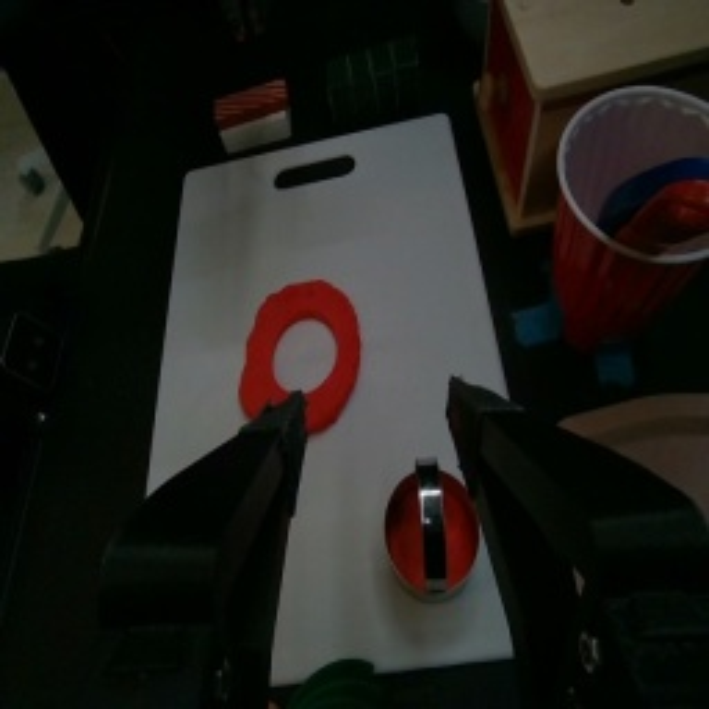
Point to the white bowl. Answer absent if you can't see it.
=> absent
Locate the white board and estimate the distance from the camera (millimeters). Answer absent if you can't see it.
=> (361, 278), 384 mm
